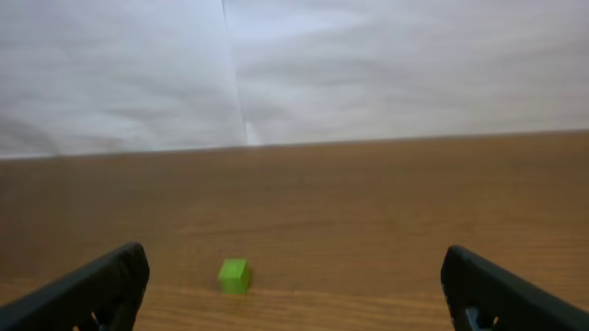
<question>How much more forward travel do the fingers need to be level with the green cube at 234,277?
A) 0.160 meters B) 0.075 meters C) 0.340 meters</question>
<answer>A)</answer>
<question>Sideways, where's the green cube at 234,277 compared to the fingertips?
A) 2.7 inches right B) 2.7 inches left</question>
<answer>B)</answer>
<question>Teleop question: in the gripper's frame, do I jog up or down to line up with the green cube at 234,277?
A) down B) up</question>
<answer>A)</answer>
